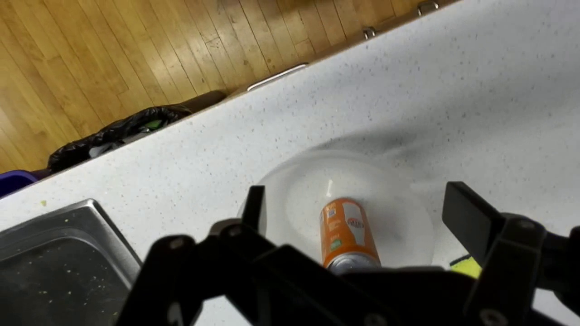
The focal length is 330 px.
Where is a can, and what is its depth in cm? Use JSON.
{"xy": [349, 249], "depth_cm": 29.6}
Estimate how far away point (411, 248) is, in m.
0.359
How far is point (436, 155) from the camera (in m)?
0.379
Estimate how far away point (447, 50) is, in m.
0.338
